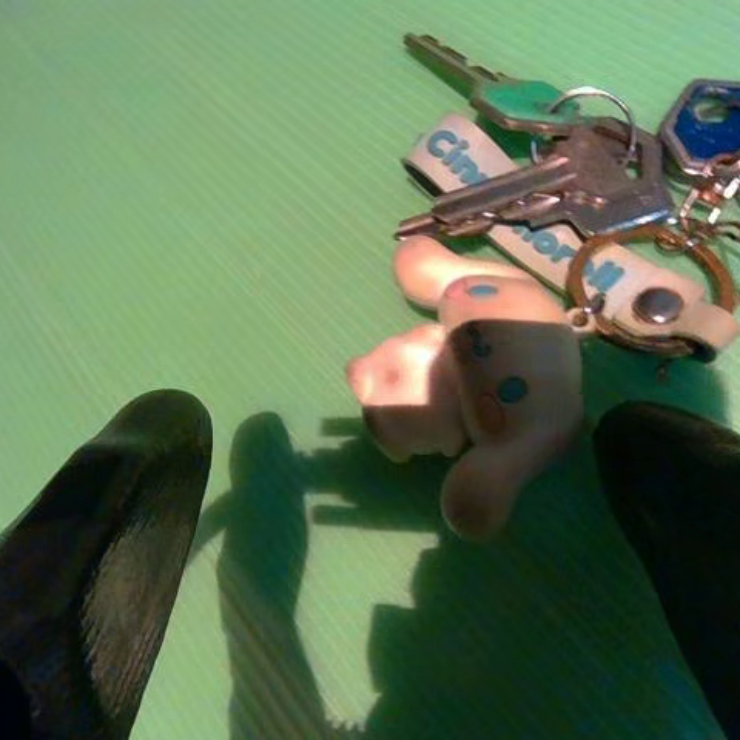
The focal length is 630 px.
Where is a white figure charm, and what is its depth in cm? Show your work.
Position in the image: (487, 378)
Edge pixels: (391, 459), (535, 282)
Span in the image = √((535 - 391)² + (459 - 282)²) = 228 px
True span ≈ 3.9 cm
Distance = focal length · true span / span in the image = 630 · 3.9 / 228 = 10.8 cm
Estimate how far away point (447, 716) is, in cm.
10.3
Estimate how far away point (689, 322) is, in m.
0.101
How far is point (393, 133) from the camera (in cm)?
13.9
